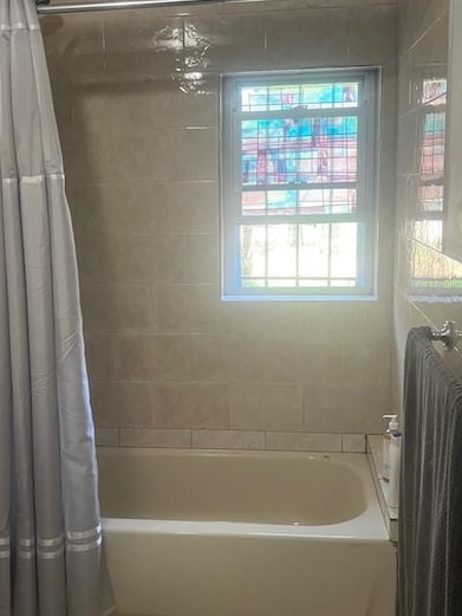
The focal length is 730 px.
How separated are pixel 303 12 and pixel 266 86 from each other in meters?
0.30

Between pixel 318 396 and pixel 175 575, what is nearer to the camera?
pixel 175 575

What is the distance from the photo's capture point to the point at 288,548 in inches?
90.4

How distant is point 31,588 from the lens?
2.29 m

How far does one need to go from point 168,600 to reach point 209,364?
96cm

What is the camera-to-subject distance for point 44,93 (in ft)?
6.91

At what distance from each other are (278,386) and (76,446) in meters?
1.02

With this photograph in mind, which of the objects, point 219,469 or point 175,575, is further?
point 219,469

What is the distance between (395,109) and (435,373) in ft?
4.75

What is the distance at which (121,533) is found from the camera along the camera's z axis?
91.7 inches

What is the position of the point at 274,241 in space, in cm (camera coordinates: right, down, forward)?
(18, -27, 299)

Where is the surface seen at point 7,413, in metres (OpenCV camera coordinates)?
(-0.70, 0.33, 2.23)

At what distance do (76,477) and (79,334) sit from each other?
0.45 metres

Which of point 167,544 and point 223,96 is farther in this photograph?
point 223,96

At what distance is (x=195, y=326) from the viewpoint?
297cm

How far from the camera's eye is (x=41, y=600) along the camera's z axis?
2.28 metres

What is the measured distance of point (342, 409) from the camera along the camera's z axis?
117 inches

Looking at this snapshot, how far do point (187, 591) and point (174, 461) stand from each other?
73 cm

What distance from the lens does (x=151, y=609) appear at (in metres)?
2.38

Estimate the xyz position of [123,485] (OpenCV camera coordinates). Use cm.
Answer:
(-45, 75, 303)

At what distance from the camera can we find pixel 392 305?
9.38 ft
